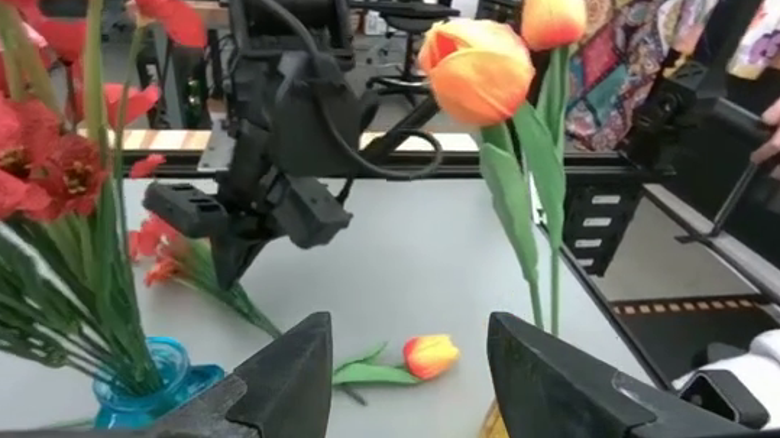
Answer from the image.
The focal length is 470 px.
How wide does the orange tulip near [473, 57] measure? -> 3.5 centimetres.
